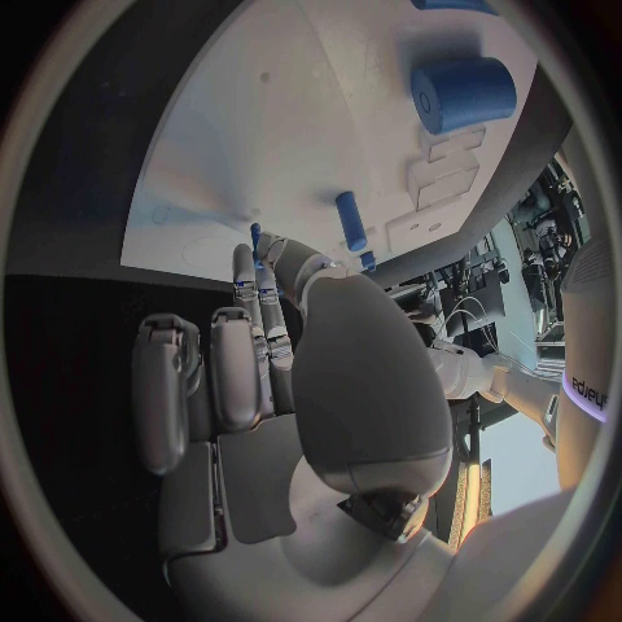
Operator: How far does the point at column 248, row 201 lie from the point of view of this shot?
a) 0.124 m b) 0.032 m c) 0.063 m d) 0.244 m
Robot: a
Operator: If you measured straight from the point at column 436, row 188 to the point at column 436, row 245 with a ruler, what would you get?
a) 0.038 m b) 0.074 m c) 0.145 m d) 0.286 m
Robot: d
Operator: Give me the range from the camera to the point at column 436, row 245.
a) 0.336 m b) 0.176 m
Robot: a
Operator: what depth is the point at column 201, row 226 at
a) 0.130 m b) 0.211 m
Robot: a
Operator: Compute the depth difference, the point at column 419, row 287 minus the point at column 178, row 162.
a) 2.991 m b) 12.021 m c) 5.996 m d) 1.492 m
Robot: d
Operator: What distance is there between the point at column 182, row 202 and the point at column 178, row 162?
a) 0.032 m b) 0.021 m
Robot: a
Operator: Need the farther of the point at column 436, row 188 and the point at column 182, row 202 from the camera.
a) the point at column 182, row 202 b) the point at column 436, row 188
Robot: b
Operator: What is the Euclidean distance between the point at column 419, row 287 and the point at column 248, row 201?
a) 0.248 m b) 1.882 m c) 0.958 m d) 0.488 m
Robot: b
